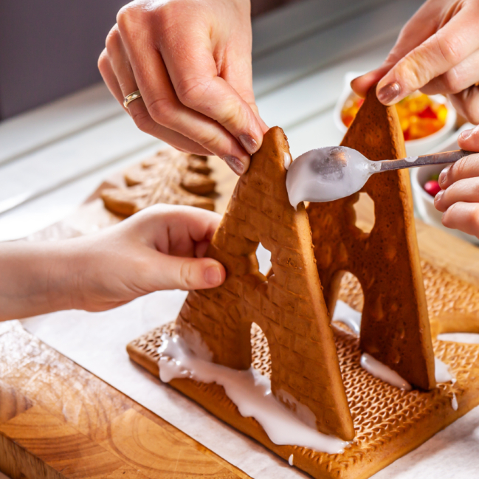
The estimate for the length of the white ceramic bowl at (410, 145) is 8.3 centimeters.
